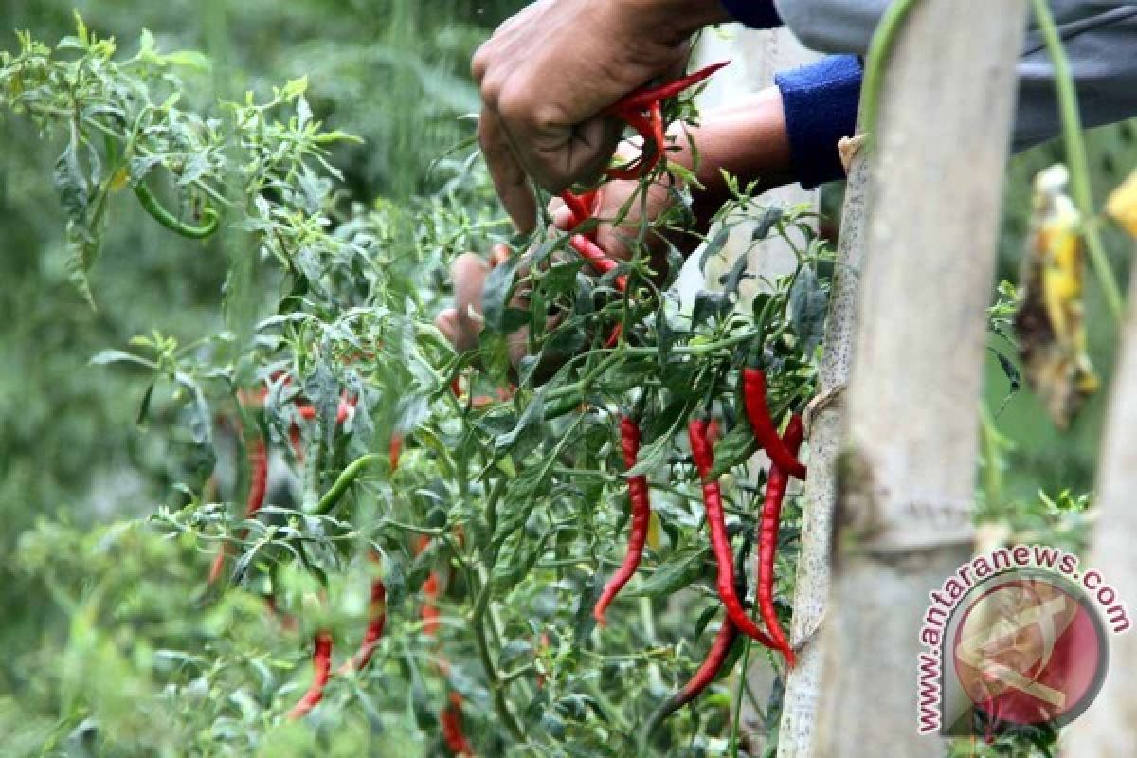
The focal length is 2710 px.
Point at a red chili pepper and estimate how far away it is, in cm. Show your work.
Pixel: (772, 539)
Endpoints: (785, 661), (795, 414)
Size in pixels = √((795 - 785)² + (661 - 414)²) = 247 px
Physical size ≈ 13.3 cm
Distance from the camera = focal length × physical size / size in pixels = 2710 × 13.3 / 247 = 145.9 cm
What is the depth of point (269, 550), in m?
1.631
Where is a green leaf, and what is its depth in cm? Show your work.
Pixel: (808, 309)
Endpoints: (806, 266), (809, 354)
Size in pixels = √((809 - 806)² + (354 - 266)²) = 88 px
Physical size ≈ 4.6 cm
Distance from the camera = focal length × physical size / size in pixels = 2710 × 4.6 / 88 = 141.7 cm
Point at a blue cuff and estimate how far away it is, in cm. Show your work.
Pixel: (820, 115)
Endpoints: (809, 188), (829, 56)
Size in pixels = √((829 - 809)² + (188 - 56)²) = 134 px
Physical size ≈ 7.7 cm
Distance from the camera = focal length × physical size / size in pixels = 2710 × 7.7 / 134 = 155.7 cm
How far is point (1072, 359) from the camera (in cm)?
93.6
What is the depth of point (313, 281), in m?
1.716
